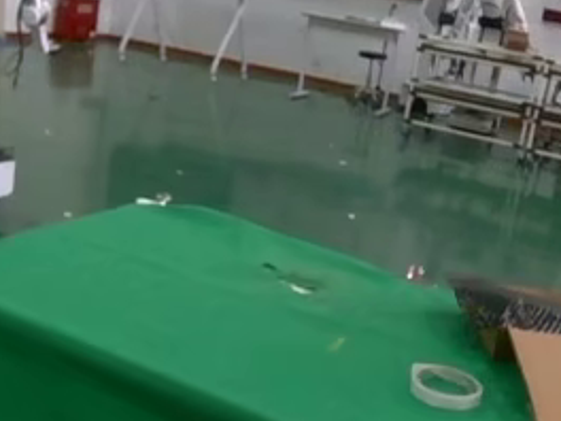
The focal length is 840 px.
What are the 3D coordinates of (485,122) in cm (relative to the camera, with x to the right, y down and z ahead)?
(169.1, -72.7, 679.0)

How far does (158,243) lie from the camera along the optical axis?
140.2cm

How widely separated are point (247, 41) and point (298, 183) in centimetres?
338.1

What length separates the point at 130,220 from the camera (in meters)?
1.493

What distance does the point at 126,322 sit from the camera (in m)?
1.089

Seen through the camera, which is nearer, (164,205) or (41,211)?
(164,205)

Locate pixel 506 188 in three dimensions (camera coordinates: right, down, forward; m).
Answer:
(1.507, -0.149, 5.476)

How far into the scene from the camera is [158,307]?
1.150m

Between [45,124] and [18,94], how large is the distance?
0.813m

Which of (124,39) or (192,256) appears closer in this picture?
(192,256)

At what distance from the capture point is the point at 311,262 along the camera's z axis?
142.4 centimetres

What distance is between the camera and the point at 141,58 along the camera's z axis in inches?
319.42

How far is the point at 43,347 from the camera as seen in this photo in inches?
40.88

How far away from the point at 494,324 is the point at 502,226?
356.7 cm

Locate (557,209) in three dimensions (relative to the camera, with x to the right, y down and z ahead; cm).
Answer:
(175.0, -0.7, 517.0)

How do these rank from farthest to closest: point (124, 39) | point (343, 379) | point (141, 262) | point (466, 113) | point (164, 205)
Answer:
point (124, 39), point (466, 113), point (164, 205), point (141, 262), point (343, 379)

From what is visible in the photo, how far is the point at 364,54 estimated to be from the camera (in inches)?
280.30

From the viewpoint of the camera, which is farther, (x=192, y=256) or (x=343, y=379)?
(x=192, y=256)

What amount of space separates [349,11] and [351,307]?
648.7cm

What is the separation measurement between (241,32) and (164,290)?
6.905 m

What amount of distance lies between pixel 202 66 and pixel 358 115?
177.2cm

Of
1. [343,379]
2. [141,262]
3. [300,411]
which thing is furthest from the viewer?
[141,262]

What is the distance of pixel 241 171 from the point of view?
15.955ft
